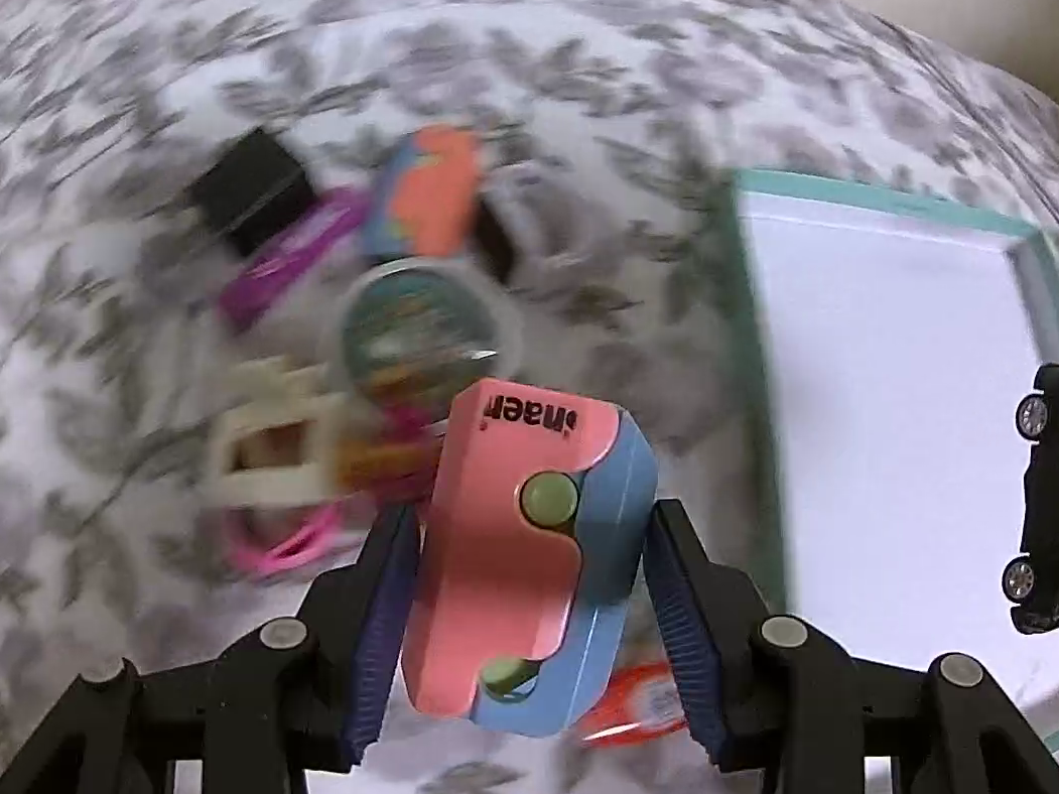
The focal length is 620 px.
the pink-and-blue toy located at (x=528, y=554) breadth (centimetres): 4.0
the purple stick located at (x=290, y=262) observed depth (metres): 0.247
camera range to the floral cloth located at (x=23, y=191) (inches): 10.3
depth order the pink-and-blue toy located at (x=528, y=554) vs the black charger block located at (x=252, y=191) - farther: black charger block
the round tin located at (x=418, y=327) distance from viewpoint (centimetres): 22.3
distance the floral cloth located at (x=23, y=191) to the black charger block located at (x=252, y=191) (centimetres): 17.6
